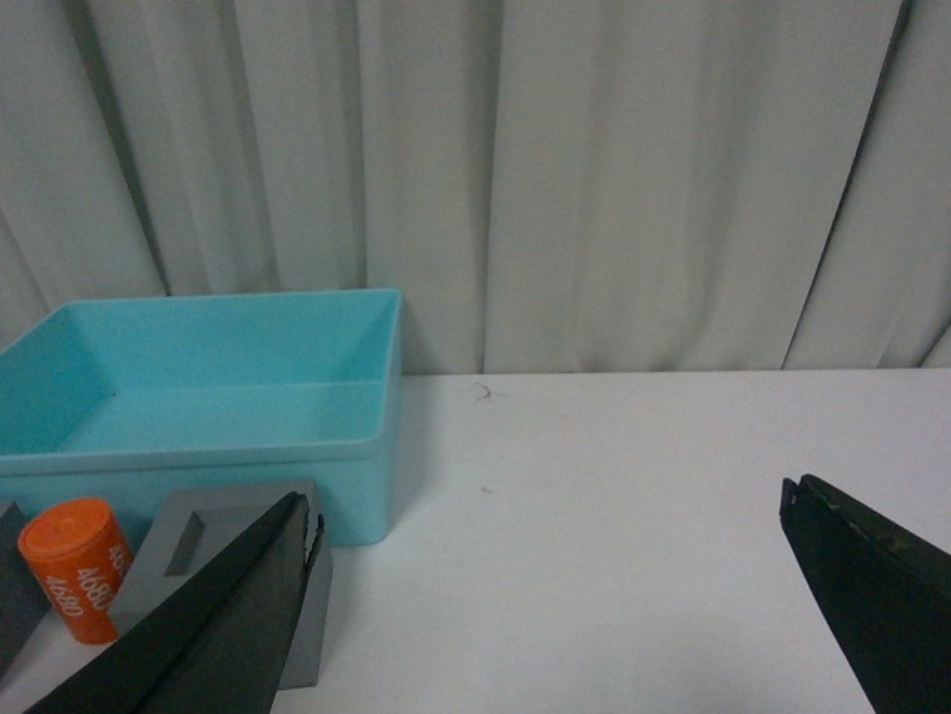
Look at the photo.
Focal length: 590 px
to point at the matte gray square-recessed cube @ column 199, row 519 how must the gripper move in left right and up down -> Left by 17.5 centimetres; down by 18.9 centimetres.
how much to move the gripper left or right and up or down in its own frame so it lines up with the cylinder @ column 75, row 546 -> Left by 23.4 centimetres; down by 18.4 centimetres.
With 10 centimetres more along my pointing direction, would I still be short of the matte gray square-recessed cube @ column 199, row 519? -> Yes.
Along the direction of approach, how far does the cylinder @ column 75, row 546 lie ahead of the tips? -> Around 15.7 centimetres.
